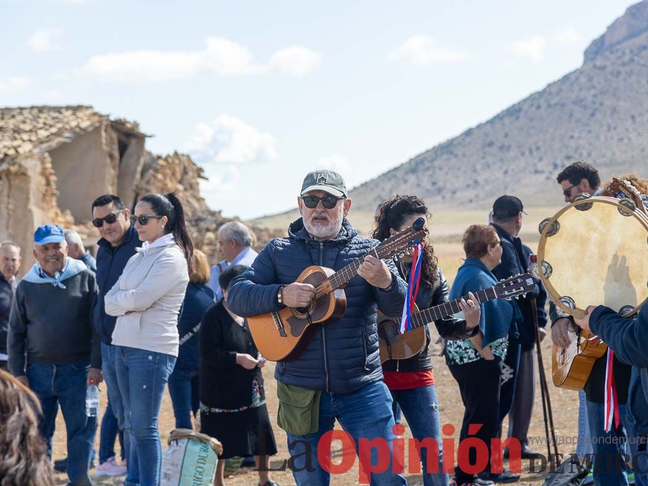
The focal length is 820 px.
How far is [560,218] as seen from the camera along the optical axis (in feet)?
13.2

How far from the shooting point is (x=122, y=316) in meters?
5.66

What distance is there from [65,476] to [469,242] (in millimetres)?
4126

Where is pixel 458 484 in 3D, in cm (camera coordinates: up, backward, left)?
(-174, -590, -97)

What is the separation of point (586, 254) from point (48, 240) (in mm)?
4145

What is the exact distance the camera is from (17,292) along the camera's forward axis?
6327 mm

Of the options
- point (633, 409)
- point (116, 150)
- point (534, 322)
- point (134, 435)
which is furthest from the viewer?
point (116, 150)

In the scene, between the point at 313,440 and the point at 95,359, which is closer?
the point at 313,440

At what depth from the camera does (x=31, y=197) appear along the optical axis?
16.4 metres

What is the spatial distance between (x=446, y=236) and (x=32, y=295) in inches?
2124

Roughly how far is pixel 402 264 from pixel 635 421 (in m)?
1.97

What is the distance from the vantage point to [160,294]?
5.57 m

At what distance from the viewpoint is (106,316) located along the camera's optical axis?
595cm

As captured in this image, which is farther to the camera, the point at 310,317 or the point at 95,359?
the point at 95,359

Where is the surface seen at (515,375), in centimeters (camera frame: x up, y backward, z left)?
(-103, -634, -148)

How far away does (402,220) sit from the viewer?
5.27 metres

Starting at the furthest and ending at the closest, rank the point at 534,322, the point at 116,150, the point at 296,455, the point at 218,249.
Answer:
the point at 116,150 → the point at 218,249 → the point at 534,322 → the point at 296,455

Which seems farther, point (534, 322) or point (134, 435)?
point (534, 322)

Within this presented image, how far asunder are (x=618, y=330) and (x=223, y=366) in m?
3.38

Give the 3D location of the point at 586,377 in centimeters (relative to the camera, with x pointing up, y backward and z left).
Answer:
(-77, -467, -150)

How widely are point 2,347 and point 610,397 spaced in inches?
209

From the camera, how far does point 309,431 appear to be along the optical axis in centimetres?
425

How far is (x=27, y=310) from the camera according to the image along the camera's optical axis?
6304 mm
